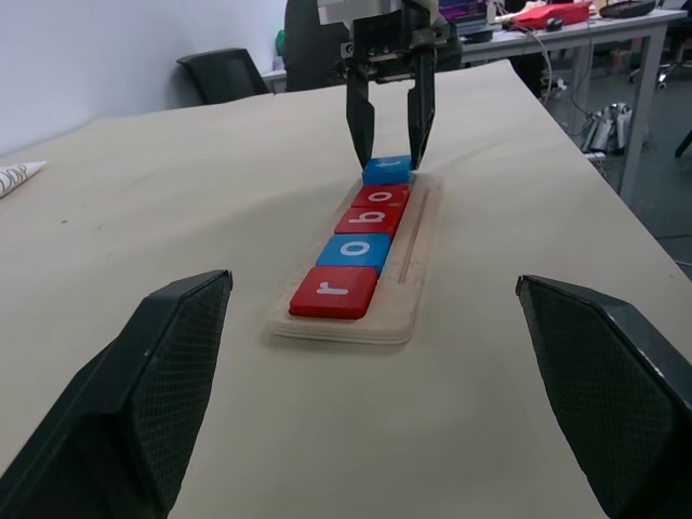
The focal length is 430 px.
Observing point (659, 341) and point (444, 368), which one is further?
point (444, 368)

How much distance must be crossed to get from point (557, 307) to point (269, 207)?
27.4 centimetres

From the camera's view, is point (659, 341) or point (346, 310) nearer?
point (659, 341)

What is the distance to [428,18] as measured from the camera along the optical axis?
11.03 inches

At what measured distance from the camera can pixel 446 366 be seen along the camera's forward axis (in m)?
0.163

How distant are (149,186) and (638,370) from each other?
46.0 centimetres

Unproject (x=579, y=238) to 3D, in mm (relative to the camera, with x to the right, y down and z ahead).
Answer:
(124, -12, 224)

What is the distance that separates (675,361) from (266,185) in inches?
13.73

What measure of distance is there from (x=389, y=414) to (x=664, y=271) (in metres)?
0.145

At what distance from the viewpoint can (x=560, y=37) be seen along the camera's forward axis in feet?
4.211

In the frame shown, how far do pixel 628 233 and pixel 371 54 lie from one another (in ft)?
0.624

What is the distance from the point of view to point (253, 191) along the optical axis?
14.53 inches

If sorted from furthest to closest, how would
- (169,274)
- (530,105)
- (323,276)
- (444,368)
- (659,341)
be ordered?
(530,105) → (169,274) → (323,276) → (444,368) → (659,341)

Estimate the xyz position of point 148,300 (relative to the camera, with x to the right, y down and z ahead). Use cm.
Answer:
(-3.5, 0.7, 7.6)

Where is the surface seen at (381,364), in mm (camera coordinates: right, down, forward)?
(15, 41, 169)

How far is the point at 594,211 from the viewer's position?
0.808ft

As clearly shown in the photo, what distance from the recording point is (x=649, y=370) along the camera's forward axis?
61 millimetres

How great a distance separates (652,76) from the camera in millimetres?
1345

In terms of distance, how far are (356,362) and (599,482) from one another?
0.108m

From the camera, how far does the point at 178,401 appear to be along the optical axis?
71 millimetres

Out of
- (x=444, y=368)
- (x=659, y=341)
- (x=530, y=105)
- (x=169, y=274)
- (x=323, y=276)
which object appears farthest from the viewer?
(x=530, y=105)

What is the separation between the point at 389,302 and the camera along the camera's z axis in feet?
0.619

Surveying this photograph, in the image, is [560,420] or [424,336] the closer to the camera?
[560,420]
